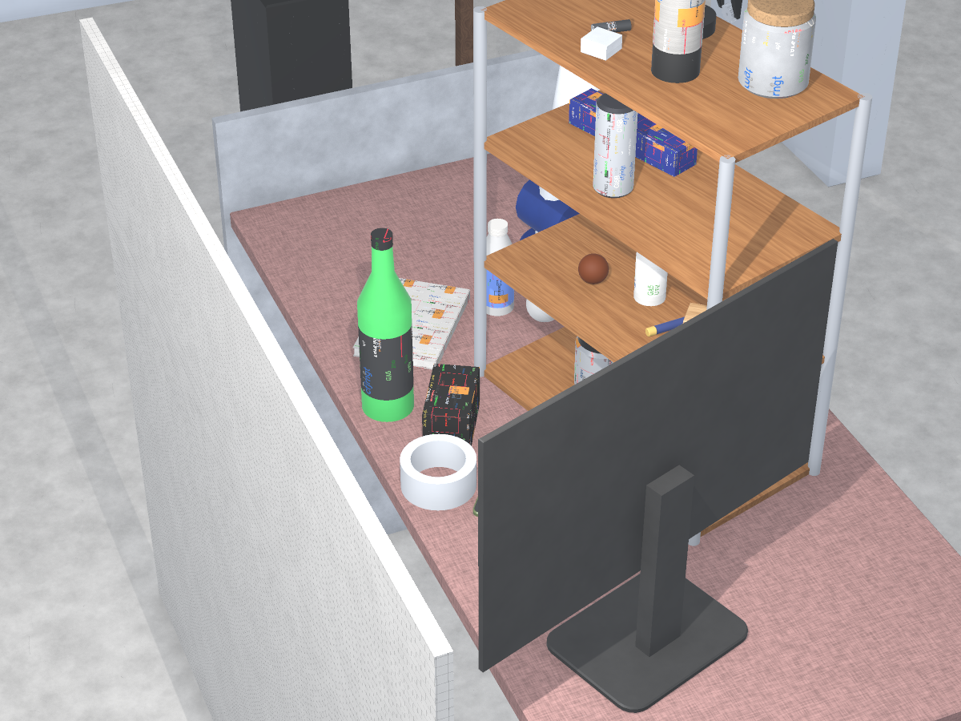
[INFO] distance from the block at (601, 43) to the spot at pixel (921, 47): 3.15 m.
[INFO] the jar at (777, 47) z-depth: 2.34 m.
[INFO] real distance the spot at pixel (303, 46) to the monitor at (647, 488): 2.01 m.
